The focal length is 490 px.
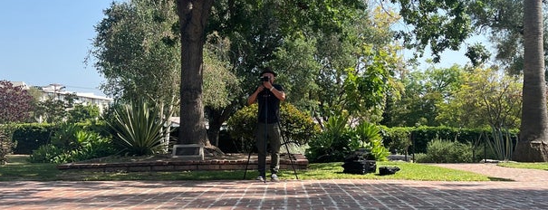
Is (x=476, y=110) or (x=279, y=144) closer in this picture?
(x=279, y=144)

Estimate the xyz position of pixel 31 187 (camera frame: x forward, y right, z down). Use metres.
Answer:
(7.16, -3.51, 1.20)

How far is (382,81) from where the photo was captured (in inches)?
507

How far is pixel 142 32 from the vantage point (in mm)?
16962

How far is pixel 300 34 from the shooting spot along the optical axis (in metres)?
14.5

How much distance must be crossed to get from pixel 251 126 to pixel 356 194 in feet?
25.0

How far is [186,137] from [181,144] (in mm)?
190

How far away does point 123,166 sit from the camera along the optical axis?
981cm

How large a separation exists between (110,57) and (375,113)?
36.3 feet

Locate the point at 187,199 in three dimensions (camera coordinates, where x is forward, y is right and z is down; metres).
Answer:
(5.73, -1.01, 1.10)

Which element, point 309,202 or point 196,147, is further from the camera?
point 196,147

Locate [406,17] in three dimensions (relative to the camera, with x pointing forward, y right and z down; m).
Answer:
(11.64, 3.17, -2.10)

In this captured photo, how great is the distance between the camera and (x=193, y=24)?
11093mm

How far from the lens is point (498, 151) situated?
53.6 ft

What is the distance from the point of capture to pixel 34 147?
26.9m

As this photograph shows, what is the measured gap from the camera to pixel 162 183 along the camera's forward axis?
772cm

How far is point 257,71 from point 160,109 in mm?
4487

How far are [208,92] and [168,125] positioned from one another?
228 cm

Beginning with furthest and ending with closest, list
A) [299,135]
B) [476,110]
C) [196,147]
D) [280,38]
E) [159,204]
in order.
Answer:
[476,110]
[280,38]
[299,135]
[196,147]
[159,204]

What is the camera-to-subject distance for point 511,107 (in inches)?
965

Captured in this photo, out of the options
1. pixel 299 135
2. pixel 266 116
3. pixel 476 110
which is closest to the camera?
pixel 266 116

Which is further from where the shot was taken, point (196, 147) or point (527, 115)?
point (527, 115)

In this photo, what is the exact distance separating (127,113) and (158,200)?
688cm
